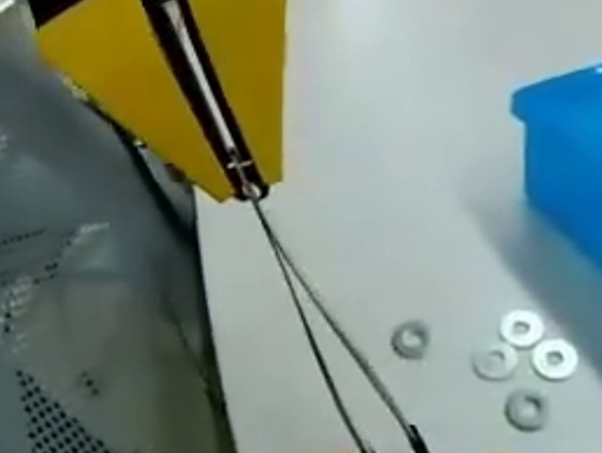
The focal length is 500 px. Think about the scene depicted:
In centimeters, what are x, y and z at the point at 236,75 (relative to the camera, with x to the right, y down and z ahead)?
(-1.2, -2.5, 8.1)

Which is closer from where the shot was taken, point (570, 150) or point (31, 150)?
point (570, 150)

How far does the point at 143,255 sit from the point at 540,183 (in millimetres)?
182

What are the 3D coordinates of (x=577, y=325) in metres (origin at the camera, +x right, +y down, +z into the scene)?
(0.100, 0.038, 0.157)

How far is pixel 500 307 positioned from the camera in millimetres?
174

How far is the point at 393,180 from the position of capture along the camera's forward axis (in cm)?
24.5

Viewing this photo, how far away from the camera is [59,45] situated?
75mm

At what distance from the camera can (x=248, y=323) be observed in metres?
0.20

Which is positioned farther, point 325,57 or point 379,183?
point 325,57

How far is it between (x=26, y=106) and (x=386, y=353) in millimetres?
196

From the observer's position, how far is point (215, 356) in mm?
195

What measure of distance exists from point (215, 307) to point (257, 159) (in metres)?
0.14

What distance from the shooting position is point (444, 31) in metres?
0.37

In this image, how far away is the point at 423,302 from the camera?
186mm

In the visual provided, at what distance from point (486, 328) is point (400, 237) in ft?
0.20

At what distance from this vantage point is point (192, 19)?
7.7 centimetres

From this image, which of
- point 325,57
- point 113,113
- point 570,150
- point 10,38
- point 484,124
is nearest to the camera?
point 113,113

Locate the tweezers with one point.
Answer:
(367, 367)
